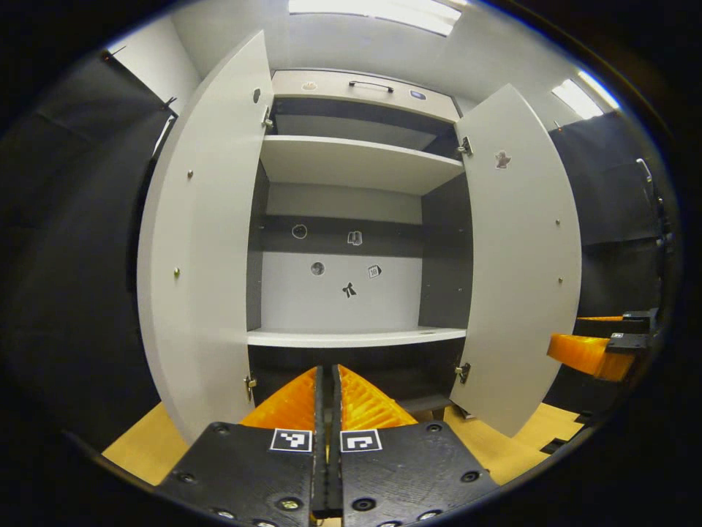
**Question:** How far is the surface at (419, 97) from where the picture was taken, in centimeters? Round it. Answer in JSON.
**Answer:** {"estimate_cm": 43}

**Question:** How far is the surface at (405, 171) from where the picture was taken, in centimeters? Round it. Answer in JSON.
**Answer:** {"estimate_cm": 51}

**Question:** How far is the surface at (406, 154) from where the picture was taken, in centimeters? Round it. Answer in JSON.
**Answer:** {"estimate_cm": 43}

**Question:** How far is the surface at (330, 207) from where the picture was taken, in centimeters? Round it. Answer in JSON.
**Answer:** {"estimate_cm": 63}

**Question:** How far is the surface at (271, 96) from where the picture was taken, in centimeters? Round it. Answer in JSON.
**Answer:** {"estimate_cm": 35}

